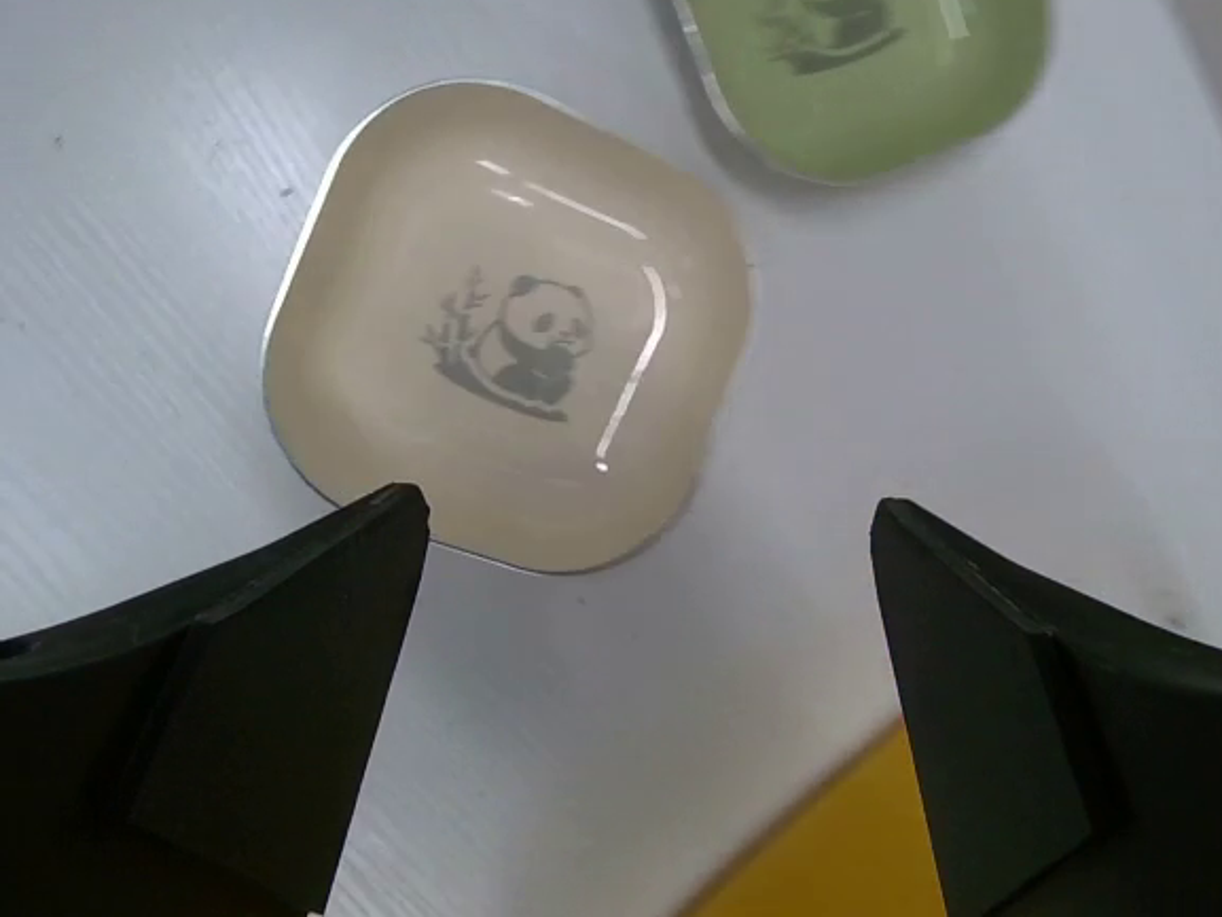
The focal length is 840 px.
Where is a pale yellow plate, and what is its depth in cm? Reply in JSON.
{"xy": [505, 333], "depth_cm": 29.9}
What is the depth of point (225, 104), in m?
0.27
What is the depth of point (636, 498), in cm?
31.8
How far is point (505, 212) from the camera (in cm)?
29.5
